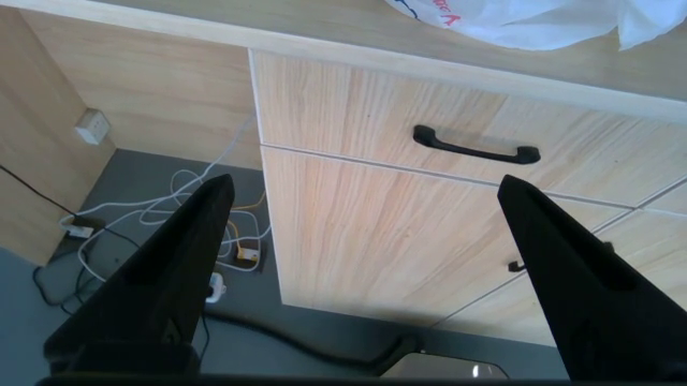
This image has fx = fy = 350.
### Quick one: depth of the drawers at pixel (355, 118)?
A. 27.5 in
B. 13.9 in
B

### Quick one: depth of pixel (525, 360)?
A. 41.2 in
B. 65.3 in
A

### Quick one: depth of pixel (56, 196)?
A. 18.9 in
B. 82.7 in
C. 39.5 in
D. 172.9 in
C

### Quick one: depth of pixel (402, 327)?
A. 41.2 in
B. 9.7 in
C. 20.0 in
A

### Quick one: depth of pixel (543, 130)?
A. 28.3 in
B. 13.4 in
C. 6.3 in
B

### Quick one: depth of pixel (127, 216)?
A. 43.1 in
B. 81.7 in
A

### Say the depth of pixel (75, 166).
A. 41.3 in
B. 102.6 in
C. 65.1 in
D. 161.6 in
A

